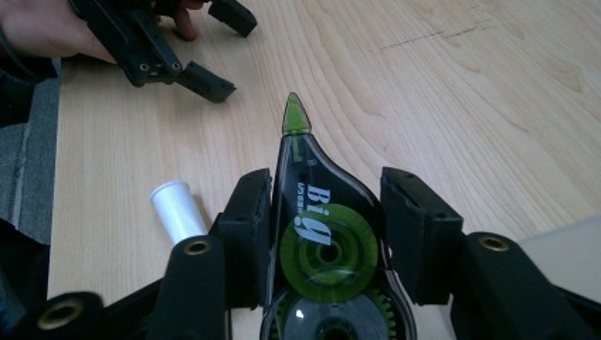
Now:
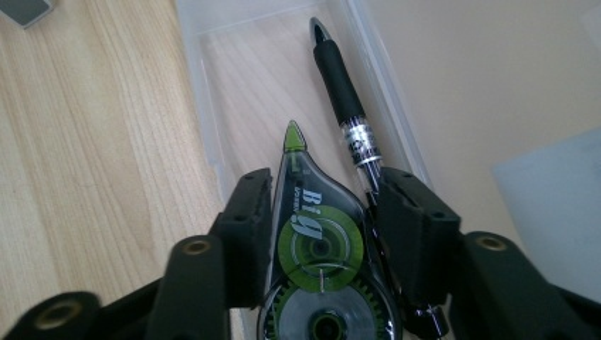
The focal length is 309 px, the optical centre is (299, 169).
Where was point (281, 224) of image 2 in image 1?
moved
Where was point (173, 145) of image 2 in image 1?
out of view
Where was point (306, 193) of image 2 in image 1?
moved
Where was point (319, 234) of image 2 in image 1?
moved
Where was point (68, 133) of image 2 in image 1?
out of view
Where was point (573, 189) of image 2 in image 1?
out of view
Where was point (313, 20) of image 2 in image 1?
out of view
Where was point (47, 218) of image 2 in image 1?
out of view
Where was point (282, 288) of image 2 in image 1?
moved
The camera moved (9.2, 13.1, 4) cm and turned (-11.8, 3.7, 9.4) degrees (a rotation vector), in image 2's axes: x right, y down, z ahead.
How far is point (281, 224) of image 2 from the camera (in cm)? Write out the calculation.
Match in image 1: it moved, so can't triangulate
Depth: about 9.2 cm
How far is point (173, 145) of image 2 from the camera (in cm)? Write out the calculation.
Match in image 1: out of view, so can't triangulate
Depth: about 14.0 cm
